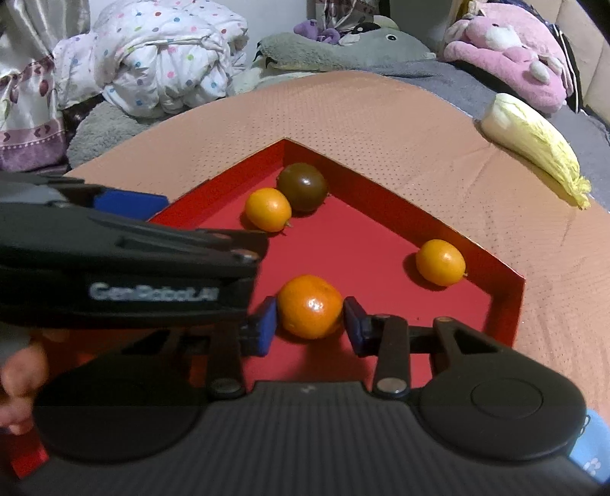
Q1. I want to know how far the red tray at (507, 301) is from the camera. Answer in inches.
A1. 6.7

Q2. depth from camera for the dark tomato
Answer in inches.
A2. 8.2

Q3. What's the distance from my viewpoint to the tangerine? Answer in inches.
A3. 5.6

